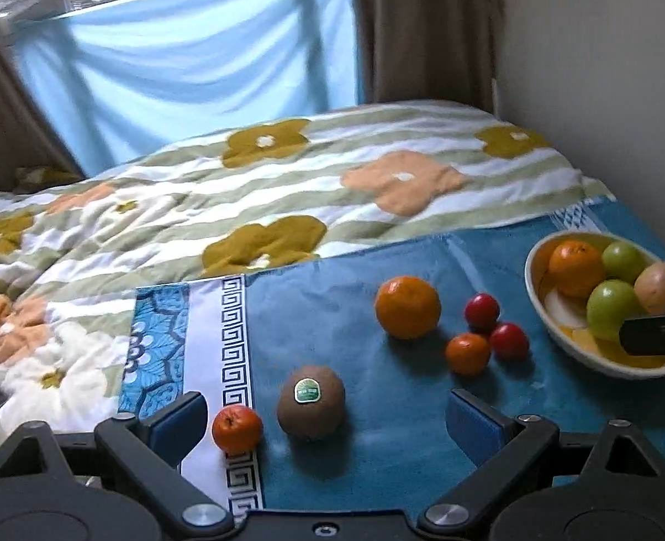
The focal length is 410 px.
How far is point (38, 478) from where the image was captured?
58 millimetres

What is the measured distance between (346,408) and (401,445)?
5.4cm

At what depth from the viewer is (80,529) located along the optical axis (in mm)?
47

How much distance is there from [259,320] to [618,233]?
1.497 ft

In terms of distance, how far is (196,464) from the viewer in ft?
0.921

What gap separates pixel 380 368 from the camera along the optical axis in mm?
341

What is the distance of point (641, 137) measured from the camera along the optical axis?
0.817 meters

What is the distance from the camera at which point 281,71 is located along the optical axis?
147.7cm

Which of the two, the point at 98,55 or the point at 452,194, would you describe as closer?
the point at 452,194

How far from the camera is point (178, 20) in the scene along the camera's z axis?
124.4 centimetres

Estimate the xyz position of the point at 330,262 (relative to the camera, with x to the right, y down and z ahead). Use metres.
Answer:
(-0.002, -0.009, 0.456)

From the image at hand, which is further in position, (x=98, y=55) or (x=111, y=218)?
(x=98, y=55)

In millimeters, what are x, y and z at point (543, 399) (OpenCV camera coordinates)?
(172, 102, 292)

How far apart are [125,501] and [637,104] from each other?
47.61 inches

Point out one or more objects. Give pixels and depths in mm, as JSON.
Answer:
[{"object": "sticker", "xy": [307, 391], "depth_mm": 285}, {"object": "small red-orange fruit", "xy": [236, 428], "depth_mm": 277}, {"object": "small mandarin", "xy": [469, 353], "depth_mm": 310}]

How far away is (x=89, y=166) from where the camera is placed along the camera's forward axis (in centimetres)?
146.6

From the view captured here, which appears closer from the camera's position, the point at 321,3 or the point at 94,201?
the point at 94,201

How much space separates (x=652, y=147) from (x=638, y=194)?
14.5 centimetres
